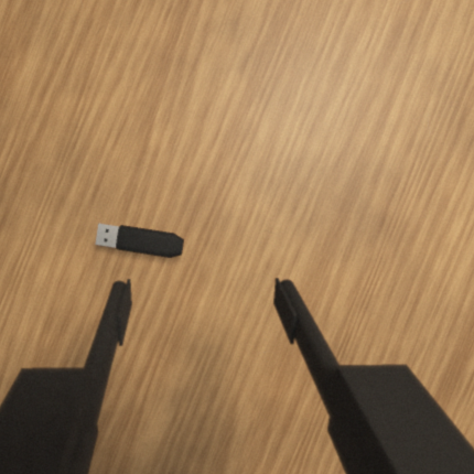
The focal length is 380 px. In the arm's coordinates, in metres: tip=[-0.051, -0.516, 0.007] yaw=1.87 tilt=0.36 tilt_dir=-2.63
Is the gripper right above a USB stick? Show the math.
USB stick: pixel (140, 240)
Spot straight below the gripper: (207, 266)
Error right in the picture: about -0.036 m
Error up in the picture: about 0.014 m
Picture right, in the arm's axes = (cos(yaw), sin(yaw)) = (cos(1.87), sin(1.87)) = (-0.295, 0.956)
Picture up, in the arm's axes = (-sin(yaw), cos(yaw)) = (-0.956, -0.295)
Move = error right * picture right + error up * picture up = -0.036 * (-0.295, 0.956) + 0.014 * (-0.956, -0.295) = (-0.003, -0.039) m
New position = tip + move = (-0.051, -0.516) + (-0.003, -0.039) = (-0.054, -0.555) m
Distance to move = sqrt((-0.003)^2 + (-0.039)^2) = 0.039 m
Lined up (within 0.02 m)? 0.039 >= 0.02, so no
